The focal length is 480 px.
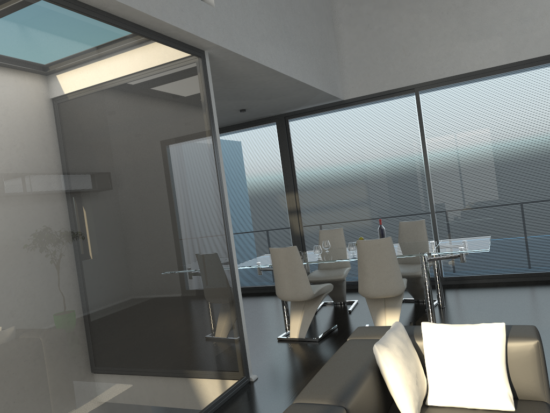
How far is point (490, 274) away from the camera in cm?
612

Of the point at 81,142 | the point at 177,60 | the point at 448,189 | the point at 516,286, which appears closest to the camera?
the point at 81,142

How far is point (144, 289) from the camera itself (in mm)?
2906

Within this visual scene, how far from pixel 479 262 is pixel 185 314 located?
4390mm

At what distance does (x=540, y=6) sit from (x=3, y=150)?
6.01 m

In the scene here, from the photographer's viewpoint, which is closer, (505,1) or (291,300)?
(291,300)

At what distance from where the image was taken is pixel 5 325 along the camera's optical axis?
2091 mm

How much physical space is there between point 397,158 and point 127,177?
447cm

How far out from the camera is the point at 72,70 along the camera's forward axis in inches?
102

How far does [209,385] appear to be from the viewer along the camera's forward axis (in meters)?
3.38

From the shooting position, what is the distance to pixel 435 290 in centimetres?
610

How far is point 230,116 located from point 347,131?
5.53 feet

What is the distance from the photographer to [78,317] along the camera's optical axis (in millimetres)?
2443

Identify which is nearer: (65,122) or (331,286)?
(65,122)

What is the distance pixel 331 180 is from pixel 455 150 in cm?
173

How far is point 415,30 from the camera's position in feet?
20.6

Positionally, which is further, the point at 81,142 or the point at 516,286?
the point at 516,286

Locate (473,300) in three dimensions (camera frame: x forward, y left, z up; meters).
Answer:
(5.37, -2.24, -1.06)

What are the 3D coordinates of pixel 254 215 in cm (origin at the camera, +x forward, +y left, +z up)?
(752, 32, -15)

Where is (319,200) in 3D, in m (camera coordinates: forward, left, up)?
(7.07, -0.66, 0.08)

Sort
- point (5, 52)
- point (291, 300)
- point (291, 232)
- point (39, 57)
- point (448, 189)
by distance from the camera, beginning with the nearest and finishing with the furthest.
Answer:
1. point (5, 52)
2. point (39, 57)
3. point (291, 300)
4. point (448, 189)
5. point (291, 232)

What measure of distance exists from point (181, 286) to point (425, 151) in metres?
4.28

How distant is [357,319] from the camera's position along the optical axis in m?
5.25
